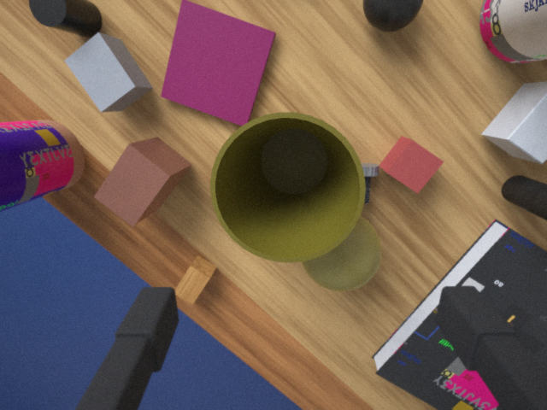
When the spot at pixel (270, 257) and the ball @ (348, 260) are compared by distance to the camera, the closer is the spot at pixel (270, 257).
When the cup @ (287, 187) and the block @ (410, 164) are compared by distance to the camera, the closer is the block.
When the spot at pixel (367, 215) and the cylinder @ (526, 195) are compared by distance to the camera, the closer is the cylinder @ (526, 195).
When the spot at pixel (243, 370) and the spot at pixel (289, 145) are compared by distance to the camera, the closer is the spot at pixel (289, 145).
